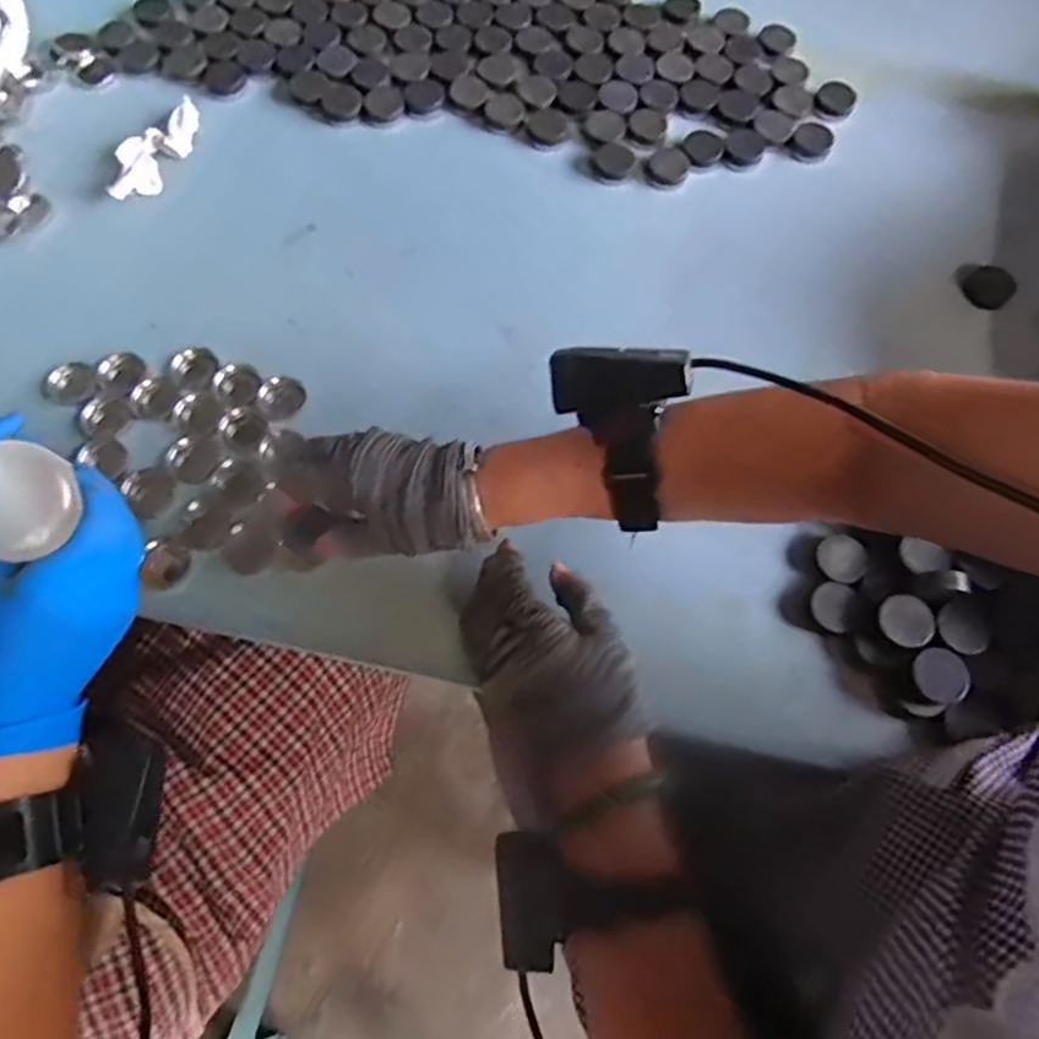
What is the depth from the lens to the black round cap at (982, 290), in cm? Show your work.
Opposite edges: (956, 285), (1017, 285)
True span across the line of sight ≈ 4.7 cm
Span in pixels = 1017 − 956 = 61 px
Focal length ≈ 740 px
Distance from the camera = focal length × true span / span in pixels = 740 × 4.7 / 61 = 57.0 cm
